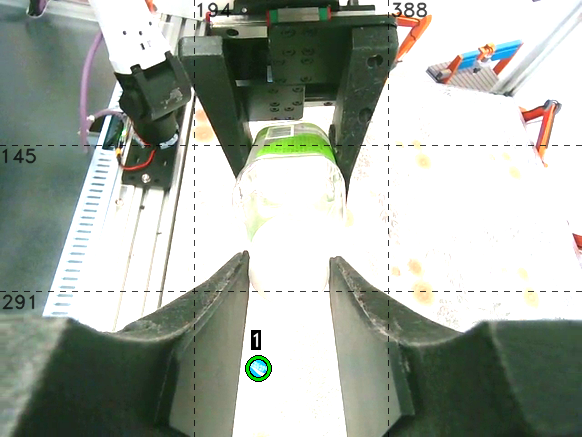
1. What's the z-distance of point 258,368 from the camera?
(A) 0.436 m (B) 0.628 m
A
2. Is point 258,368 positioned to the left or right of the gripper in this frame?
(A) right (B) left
B
